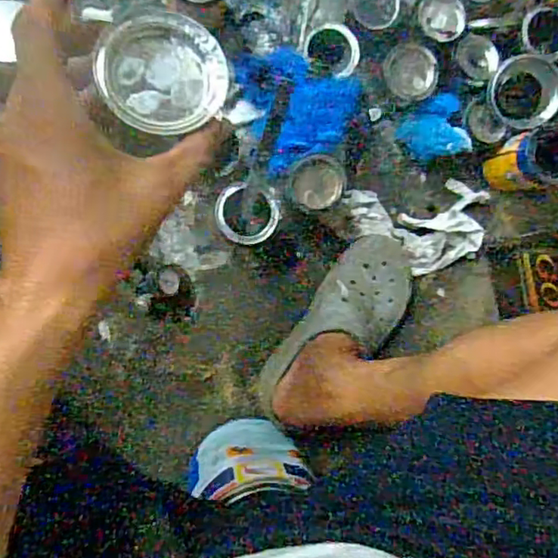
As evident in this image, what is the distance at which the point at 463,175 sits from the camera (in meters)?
0.803

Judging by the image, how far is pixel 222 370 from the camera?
31.35 inches

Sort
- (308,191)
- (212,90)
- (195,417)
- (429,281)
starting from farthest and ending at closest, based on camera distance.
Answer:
(429,281) > (195,417) > (308,191) > (212,90)

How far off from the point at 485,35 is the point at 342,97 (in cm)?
21.5

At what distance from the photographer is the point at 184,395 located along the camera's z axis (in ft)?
2.565

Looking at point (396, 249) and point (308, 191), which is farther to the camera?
point (396, 249)

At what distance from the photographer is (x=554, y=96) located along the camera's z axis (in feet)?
2.415

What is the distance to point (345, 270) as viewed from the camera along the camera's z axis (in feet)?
2.591

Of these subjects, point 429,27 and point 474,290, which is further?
point 474,290

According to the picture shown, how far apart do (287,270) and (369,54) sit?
0.307 metres

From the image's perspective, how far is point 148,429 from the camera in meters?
0.760

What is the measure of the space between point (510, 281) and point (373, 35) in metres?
0.398

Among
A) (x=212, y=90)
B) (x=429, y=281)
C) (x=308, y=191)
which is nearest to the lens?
(x=212, y=90)

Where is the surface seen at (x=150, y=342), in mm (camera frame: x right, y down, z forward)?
(-169, 82, 773)

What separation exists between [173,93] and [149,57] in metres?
0.024

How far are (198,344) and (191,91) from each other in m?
0.496

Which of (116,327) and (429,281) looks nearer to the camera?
(116,327)

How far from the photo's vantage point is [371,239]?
2.580 feet

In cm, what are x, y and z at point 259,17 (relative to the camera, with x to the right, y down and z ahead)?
(-2.5, -35.3, 76.4)

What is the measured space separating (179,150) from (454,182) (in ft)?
1.923

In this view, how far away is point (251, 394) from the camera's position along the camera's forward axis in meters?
0.797

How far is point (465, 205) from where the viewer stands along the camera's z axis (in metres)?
0.816

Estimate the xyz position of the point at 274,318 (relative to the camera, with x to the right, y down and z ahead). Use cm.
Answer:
(-0.5, 5.4, 80.2)
